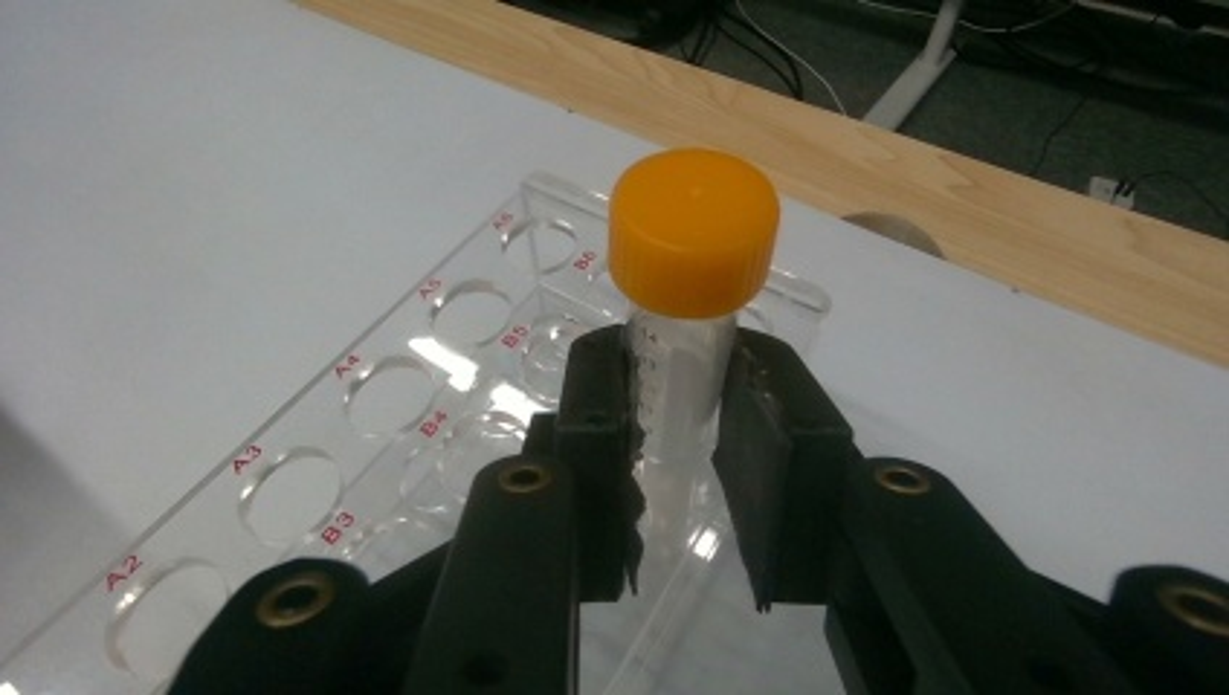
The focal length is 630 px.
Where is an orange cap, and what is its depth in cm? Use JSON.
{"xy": [694, 198], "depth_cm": 6.3}
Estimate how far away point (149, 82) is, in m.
0.32
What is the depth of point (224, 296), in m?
0.23
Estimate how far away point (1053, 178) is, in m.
1.23
